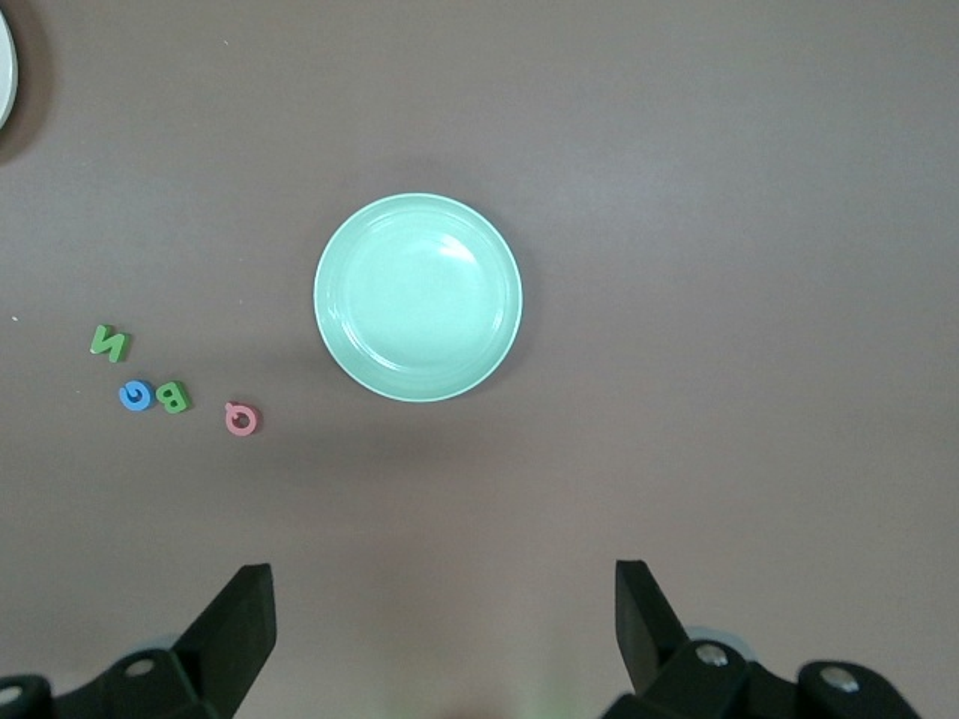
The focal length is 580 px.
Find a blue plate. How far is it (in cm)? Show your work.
Position in the image: (417, 291)
Edges: (418, 193), (418, 400)
Apparent size = 400 - 193 = 207 px
Physical size: about 19.7 cm
Distance from the camera = focal length * physical size / apparent size = 580 * 19.7 / 207 = 55.2 cm
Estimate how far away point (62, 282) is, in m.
0.584
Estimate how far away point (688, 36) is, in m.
0.527
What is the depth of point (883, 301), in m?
0.563
